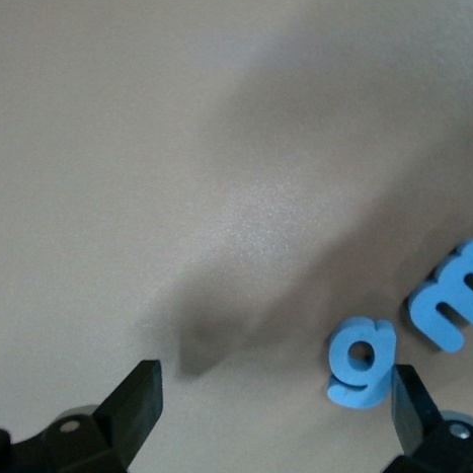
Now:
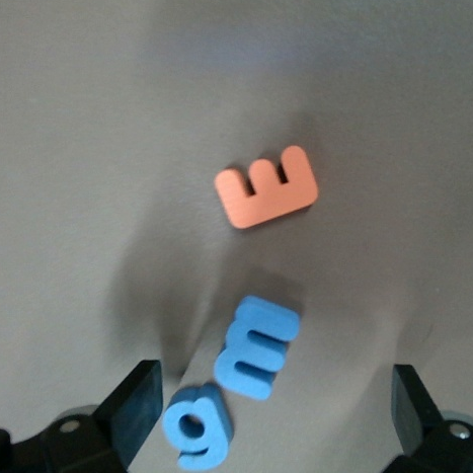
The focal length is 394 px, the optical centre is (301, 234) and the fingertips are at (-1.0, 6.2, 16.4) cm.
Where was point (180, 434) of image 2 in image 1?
[346, 360]
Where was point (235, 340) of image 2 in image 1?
[451, 278]
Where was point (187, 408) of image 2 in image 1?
[364, 335]
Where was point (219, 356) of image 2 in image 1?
[424, 289]
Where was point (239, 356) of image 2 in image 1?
[446, 296]
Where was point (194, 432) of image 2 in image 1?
[360, 363]
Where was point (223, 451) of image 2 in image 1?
[382, 392]
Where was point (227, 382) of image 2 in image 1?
[420, 320]
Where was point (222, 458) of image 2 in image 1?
[378, 400]
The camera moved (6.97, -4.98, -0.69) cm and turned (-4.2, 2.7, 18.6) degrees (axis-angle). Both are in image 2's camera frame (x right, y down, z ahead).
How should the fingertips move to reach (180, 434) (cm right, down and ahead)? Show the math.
Match in image 1: (346, 360)
Lens distortion: small
Corrected for the turn = (346, 360) rotated by (4.2, -2.7, -18.6) degrees = (359, 311)
Parallax in x = 359 - 180 = 179 px
Pixels from centre = 359 - 301 = 58 px
Depth = (focal length * move right - pixels from centre * move ahead) / parallax = (394 * 6.97 - 58 * (-0.69)) / 179 = (2746.18 - (-40.02)) / 179 = 2786.2 / 179 = 15.6 cm
Right of the camera = (x - centre x) * depth / focal length = (180 - 301) * 15.6 / 394 = -4.8 cm
Down from the camera = (y - centre y) * depth / focal length = (434 - 234) * 15.6 / 394 = 7.9 cm
From the fingertips = (right, down, depth) - fingertips = (-4.8, 7.9, 15.6) - (-1.0, 6.2, 16.4) = (-3.8, 1.7, -0.8) cm
Would closing now pinch that exact spot? maybe
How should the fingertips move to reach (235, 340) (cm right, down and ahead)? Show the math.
Match in image 1: (451, 278)
Lens distortion: small
Corrected for the turn = (451, 278) rotated by (4.2, -2.7, -18.6) degrees = (432, 203)
Parallax in x = 432 - 235 = 197 px
Pixels from centre = 432 - 301 = 131 px
Depth = (focal length * move right - pixels from centre * move ahead) / parallax = (394 * 6.97 - 131 * (-0.69)) / 197 = (2746.18 - (-90.39)) / 197 = 2836.57 / 197 = 14.4 cm
Right of the camera = (x - centre x) * depth / focal length = (235 - 301) * 14.4 / 394 = -2.4 cm
Down from the camera = (y - centre y) * depth / focal length = (340 - 234) * 14.4 / 394 = 3.9 cm
From the fingertips = (right, down, depth) - fingertips = (-2.4, 3.9, 14.4) - (-1.0, 6.2, 16.4) = (-1.4, -2.3, -2.0) cm
Would closing now pinch that exact spot? no
